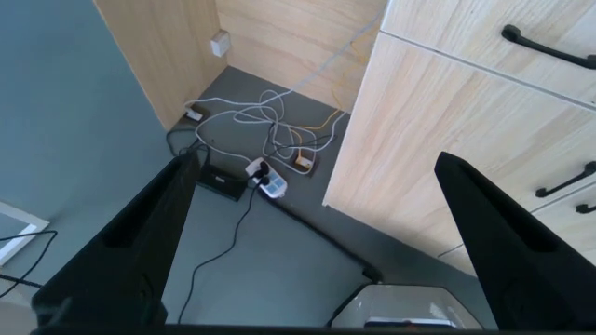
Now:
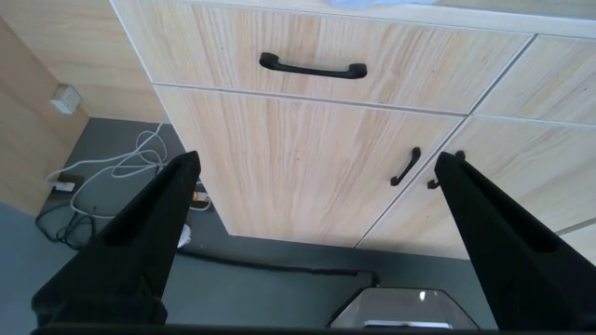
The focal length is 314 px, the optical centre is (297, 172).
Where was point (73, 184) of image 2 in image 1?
[200, 115]
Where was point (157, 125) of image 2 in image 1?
[283, 88]
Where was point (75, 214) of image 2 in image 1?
[197, 140]
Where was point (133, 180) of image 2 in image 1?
[250, 129]
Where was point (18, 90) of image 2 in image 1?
[194, 24]
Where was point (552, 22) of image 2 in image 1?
out of view
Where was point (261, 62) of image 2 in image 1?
[503, 32]
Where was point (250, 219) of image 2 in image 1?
[357, 191]
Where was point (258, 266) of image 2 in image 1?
[339, 240]
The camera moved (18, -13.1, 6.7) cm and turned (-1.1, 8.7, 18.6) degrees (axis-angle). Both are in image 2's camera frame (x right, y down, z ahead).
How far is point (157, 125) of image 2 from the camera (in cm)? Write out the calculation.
In image 1: (283, 88)
Lens distortion: small
With the camera's turn undone = (283, 88) rotated by (1.1, -8.7, -18.6) degrees = (207, 96)
Shift in x = 207 − 157 = 50 px
Pixels from centre = 207 − 297 = -90 px
Depth = (focal length × move right − pixels from centre × move ahead) ÷ shift = (314 × 18 − (-90) × 6.7) ÷ 50 = (5652 − (-603)) ÷ 50 = 6255 ÷ 50 = 125.1 cm
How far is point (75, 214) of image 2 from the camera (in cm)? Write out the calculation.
In image 1: (197, 140)
Lens distortion: small
With the camera's turn undone = (197, 140) rotated by (1.1, -8.7, -18.6) degrees = (136, 176)
Shift in x = 136 − 75 = 61 px
Pixels from centre = 136 − 297 = -161 px
Depth = (focal length × move right − pixels from centre × move ahead) ÷ shift = (314 × 18 − (-161) × 6.7) ÷ 61 = (5652 − (-1078.7)) ÷ 61 = 6730.7 ÷ 61 = 110.3 cm
